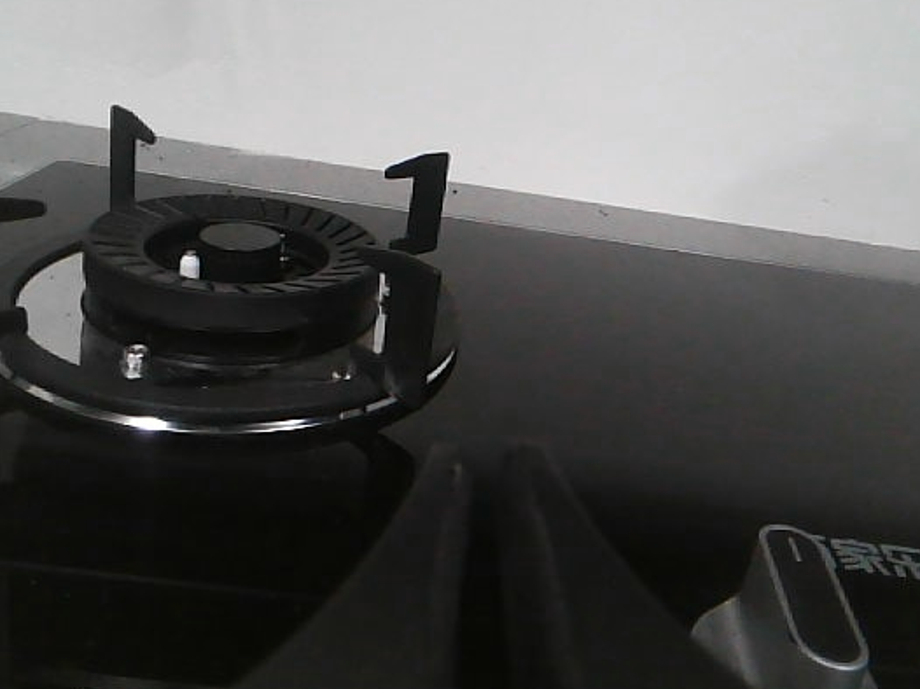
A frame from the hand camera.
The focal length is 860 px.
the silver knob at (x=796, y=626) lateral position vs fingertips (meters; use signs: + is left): -0.06
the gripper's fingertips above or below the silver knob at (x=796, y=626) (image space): above
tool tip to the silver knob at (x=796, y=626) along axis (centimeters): 4
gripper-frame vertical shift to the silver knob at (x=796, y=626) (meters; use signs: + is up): -0.06
